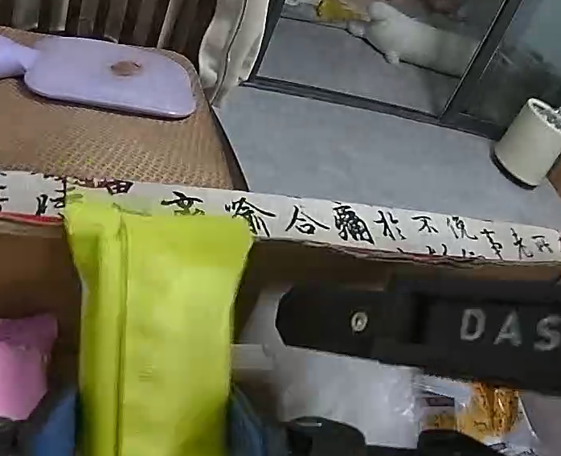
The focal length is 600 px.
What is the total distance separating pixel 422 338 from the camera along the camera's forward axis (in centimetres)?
12.0

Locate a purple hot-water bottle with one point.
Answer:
(101, 76)

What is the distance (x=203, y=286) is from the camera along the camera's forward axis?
0.15 m

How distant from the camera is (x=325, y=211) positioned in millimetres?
331

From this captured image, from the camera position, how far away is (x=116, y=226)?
14.5 centimetres

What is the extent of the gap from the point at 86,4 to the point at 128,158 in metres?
0.37

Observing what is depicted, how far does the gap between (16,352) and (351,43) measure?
2.50m

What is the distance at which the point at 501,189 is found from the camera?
2.08 m

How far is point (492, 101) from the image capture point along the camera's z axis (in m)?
2.31

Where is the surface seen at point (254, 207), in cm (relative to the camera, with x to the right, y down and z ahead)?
(-1.3, -1.1, 30.9)

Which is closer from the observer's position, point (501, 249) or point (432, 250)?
point (432, 250)

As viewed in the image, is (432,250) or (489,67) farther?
(489,67)

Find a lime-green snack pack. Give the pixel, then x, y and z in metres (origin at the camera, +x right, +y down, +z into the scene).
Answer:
(156,357), at (-0.029, 0.030, 0.137)

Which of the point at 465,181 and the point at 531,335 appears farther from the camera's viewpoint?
the point at 465,181

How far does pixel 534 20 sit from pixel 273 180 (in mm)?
1290

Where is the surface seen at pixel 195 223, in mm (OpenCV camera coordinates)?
(-22, -1, 155)

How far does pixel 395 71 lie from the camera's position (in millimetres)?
2461

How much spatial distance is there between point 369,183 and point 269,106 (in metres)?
0.40

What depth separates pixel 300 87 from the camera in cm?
200.1
